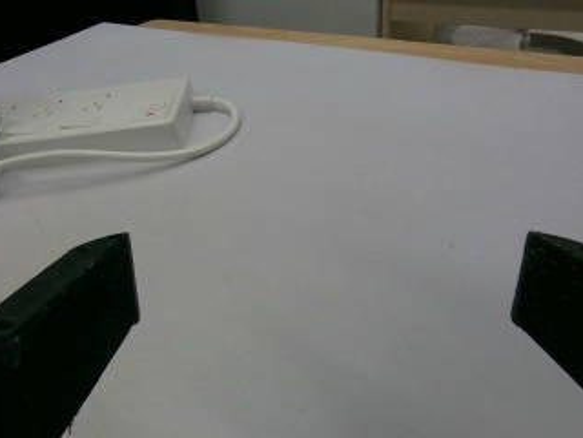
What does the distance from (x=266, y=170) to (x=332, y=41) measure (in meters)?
0.278

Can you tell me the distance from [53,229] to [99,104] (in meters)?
0.127

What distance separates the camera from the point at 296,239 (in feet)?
0.710

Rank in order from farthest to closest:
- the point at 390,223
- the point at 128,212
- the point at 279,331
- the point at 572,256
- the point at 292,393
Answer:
the point at 128,212
the point at 390,223
the point at 279,331
the point at 292,393
the point at 572,256

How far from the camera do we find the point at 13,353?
5.8 centimetres

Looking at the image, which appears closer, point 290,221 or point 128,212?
point 290,221

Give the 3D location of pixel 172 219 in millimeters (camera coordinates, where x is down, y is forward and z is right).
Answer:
(1, 242, -73)

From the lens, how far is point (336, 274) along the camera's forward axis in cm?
19.5

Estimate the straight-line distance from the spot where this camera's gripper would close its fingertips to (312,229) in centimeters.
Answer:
10.9

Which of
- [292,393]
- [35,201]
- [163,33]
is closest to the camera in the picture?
[292,393]

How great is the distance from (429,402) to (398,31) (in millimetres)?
1531

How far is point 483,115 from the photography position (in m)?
0.291

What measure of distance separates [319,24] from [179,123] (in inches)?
52.36

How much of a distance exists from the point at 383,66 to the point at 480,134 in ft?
0.463

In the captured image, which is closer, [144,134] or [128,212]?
[128,212]

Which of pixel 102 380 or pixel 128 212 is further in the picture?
pixel 128 212

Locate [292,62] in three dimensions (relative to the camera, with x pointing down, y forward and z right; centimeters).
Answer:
(-16.2, 41.1, 0.1)

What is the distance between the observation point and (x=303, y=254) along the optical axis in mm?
208

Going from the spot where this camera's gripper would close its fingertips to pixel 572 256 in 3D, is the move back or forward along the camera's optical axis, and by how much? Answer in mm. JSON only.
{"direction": "back", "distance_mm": 35}

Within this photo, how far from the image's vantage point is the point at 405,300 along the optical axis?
0.591ft

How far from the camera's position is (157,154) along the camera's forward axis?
28.3 cm

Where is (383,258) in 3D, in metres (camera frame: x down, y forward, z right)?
(0.020, 0.200, 0.046)

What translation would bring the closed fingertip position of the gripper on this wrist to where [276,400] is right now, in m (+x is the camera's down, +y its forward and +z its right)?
(0.063, 0.040, -0.014)

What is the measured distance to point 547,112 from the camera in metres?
0.285

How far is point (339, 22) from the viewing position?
1.411 meters

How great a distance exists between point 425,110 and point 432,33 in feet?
5.220

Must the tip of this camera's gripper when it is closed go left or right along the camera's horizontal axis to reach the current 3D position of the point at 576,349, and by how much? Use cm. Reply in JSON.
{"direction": "right", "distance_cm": 4.9}
